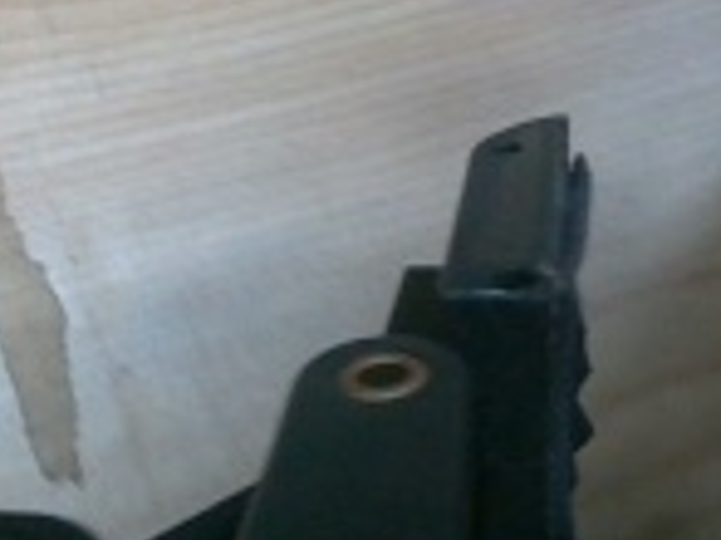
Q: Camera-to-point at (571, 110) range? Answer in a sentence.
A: From the lens, the point at (571, 110) is about 169 mm away.
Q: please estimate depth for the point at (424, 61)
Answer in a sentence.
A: Along the camera's viewing axis, the point at (424, 61) is 171 mm out.
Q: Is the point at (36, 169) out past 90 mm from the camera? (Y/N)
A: Y
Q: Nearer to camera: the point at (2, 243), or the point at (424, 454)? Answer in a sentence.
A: Out of the point at (2, 243) and the point at (424, 454), closest to the camera is the point at (424, 454).
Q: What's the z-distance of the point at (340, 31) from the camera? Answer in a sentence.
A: The photo places the point at (340, 31) at a depth of 173 mm.
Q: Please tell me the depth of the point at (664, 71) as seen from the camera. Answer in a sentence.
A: From the look of it, the point at (664, 71) is 172 mm from the camera.
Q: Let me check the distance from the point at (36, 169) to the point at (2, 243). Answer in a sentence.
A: The distance of the point at (36, 169) from the point at (2, 243) is about 12 mm.
